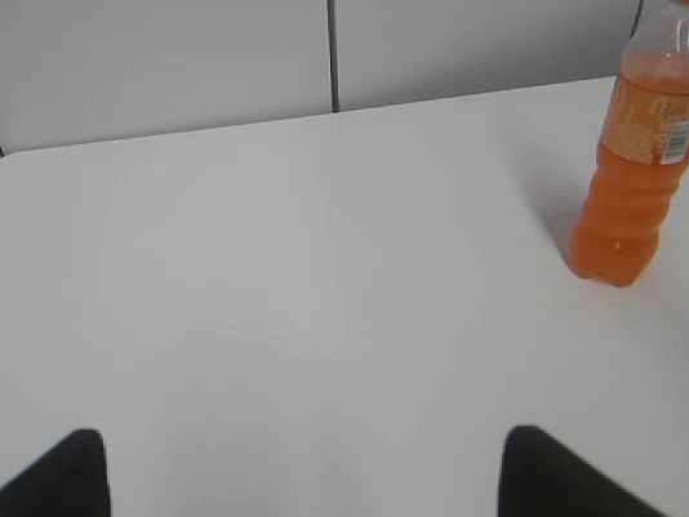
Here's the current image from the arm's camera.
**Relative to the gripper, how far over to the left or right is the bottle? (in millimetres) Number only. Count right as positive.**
+230

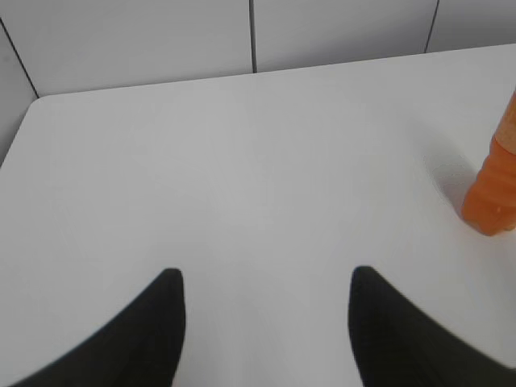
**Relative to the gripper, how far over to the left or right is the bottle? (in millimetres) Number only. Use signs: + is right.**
+230

